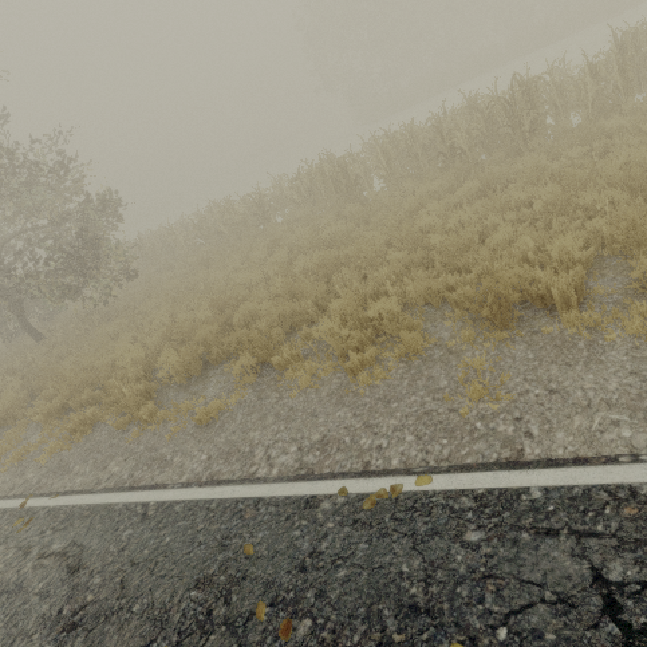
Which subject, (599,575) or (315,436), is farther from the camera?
(315,436)

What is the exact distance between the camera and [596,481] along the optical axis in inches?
121

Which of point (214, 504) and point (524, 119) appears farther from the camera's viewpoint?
point (524, 119)

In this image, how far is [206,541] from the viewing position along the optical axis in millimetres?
4477

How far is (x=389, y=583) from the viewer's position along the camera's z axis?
321cm

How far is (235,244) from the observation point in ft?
55.3

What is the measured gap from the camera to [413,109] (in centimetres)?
3297

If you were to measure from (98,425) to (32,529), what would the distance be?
104 inches

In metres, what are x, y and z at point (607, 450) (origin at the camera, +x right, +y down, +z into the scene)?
(2.26, 1.00, 3.34)

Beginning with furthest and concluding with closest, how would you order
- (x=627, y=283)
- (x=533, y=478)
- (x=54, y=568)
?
(x=54, y=568) → (x=627, y=283) → (x=533, y=478)

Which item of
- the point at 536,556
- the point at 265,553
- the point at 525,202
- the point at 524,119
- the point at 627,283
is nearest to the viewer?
the point at 536,556

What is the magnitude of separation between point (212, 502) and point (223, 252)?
12.2 m

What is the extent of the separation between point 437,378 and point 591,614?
2.80 m

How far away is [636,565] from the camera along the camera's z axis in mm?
2549

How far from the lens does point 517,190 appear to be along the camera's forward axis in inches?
324

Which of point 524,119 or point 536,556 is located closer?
point 536,556

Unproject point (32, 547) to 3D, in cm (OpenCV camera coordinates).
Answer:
(-369, 283, 592)

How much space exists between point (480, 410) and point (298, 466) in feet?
6.88

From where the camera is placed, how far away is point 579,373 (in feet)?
13.5

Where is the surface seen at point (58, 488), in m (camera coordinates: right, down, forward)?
(-4.19, 2.58, 7.28)

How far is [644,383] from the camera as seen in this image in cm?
368
